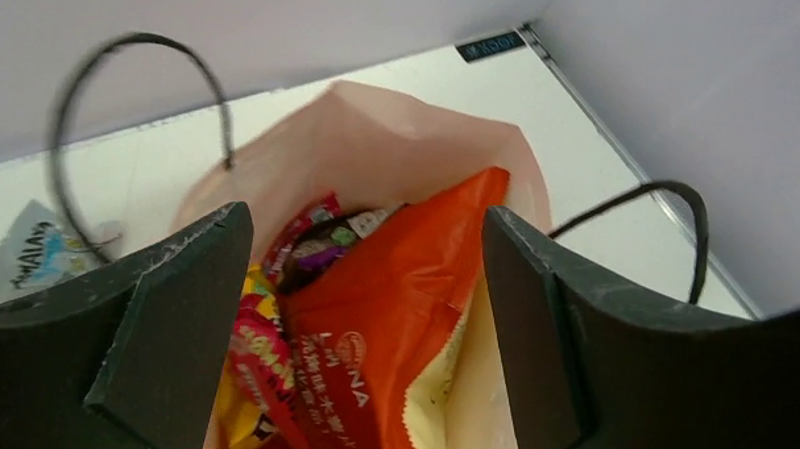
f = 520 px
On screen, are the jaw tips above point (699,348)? Yes.
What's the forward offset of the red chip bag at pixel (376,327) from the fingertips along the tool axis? 0.017 m from the fingertips.
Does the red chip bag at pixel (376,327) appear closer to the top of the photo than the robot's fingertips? No.
